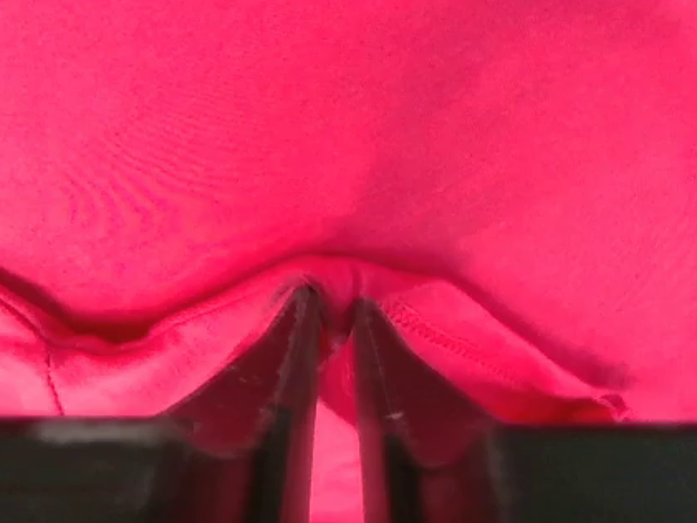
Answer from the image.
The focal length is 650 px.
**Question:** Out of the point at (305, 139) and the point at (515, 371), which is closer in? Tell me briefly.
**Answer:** the point at (305, 139)

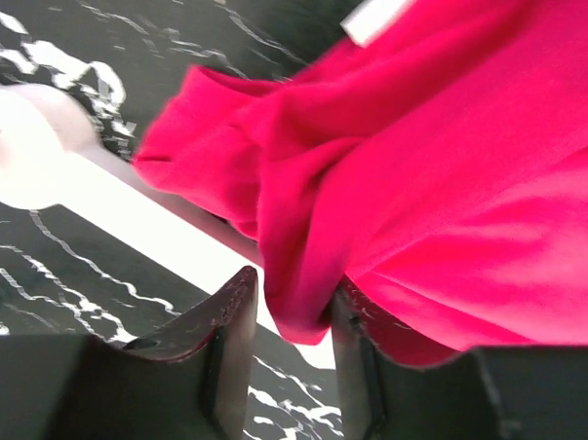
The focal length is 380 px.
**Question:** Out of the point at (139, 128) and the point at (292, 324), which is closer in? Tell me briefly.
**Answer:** the point at (292, 324)

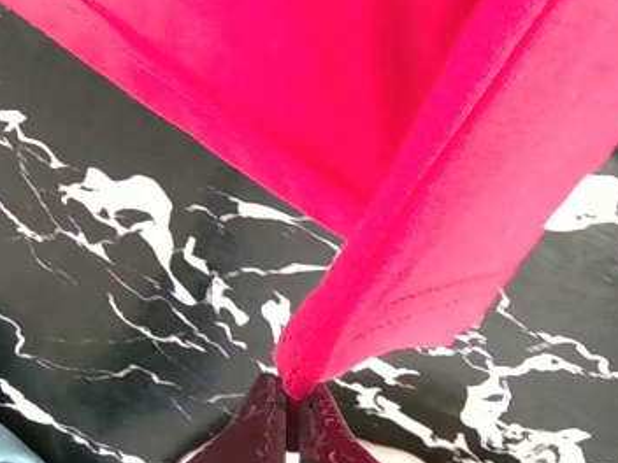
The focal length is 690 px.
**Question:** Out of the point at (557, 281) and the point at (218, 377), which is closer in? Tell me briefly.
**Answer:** the point at (557, 281)

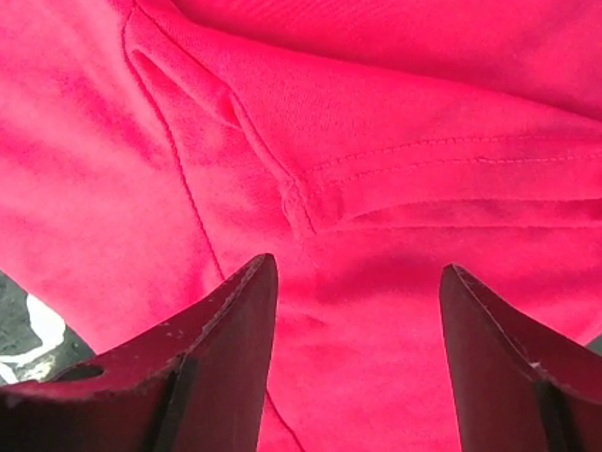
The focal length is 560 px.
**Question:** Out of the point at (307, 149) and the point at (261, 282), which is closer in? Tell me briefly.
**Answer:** the point at (261, 282)

